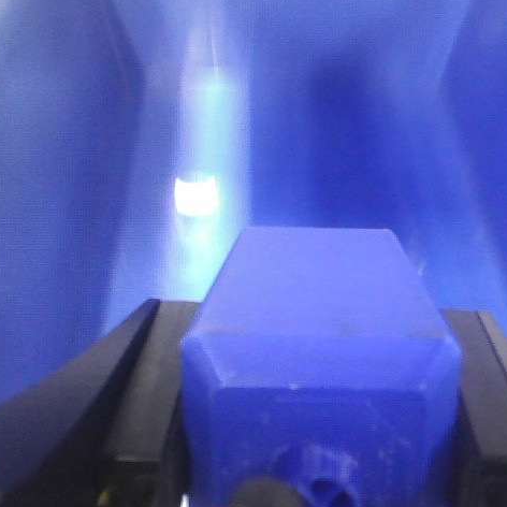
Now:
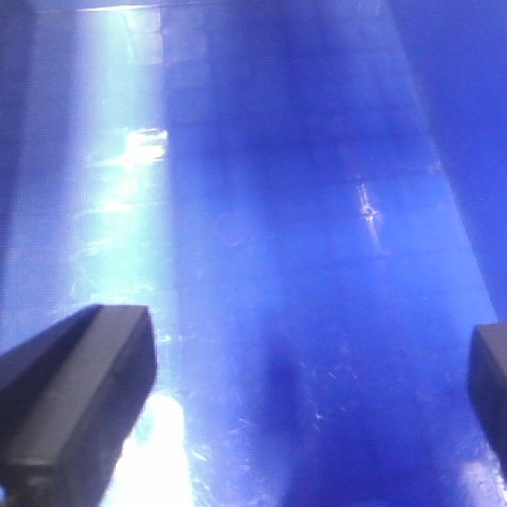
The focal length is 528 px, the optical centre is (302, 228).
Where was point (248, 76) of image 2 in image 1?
[320, 145]
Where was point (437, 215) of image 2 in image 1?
[481, 276]
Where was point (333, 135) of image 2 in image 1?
[391, 200]
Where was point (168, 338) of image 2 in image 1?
hidden
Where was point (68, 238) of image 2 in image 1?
[163, 266]
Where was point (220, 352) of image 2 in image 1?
hidden
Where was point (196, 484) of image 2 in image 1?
hidden
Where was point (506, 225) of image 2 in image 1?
out of view
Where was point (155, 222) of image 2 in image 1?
hidden
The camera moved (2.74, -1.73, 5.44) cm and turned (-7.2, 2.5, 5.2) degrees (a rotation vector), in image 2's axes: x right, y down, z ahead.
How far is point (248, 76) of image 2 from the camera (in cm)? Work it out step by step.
In image 1: (320, 145)
Lens distortion: small
With the camera's turn undone = (320, 145) rotated by (7.2, -2.5, -5.2) degrees = (286, 75)
Disparity in x = 286 - 248 = 38 px
Pixels from centre = 286 - 302 = -16 px
Depth = (focal length * move right - pixels from centre * move ahead) / disparity = (528 * 2.74 - (-16) * 5.44) / 38 = (1446.72 - (-87.04)) / 38 = 1533.76 / 38 = 40.4 cm
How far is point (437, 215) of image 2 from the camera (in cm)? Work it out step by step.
In image 1: (481, 276)
Lens distortion: small
With the camera's turn undone = (481, 276) rotated by (7.2, -2.5, -5.2) degrees = (456, 194)
Disparity in y = 194 - 215 = -21 px
Pixels from centre = 194 - 228 = -34 px
Depth = (focal length * move down - pixels from centre * move ahead) / disparity = (528 * (-1.73) - (-34) * 5.44) / (-21) = (-913.44 - (-184.96)) / (-21) = -728.48 / (-21) = 34.7 cm
